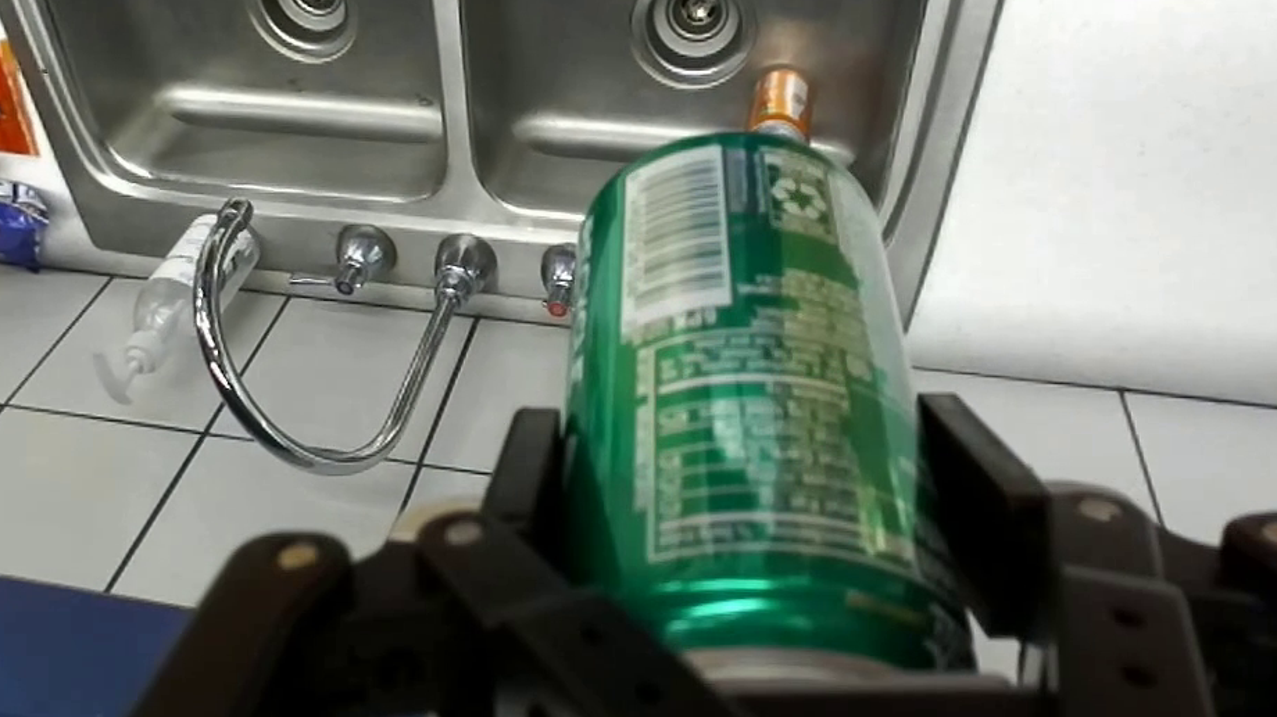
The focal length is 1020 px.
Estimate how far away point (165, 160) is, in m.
1.001
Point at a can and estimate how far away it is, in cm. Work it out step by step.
Position in the image: (746, 400)
Opposite edges: (567, 439), (911, 387)
Size in pixels = sqrt((911 - 567)^2 + (439 - 387)^2) = 348 px
Actual size: about 5.0 cm
Distance = focal length * actual size / size in pixels = 1020 * 5.0 / 348 = 14.7 cm
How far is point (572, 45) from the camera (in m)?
0.930
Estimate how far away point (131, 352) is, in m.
0.865
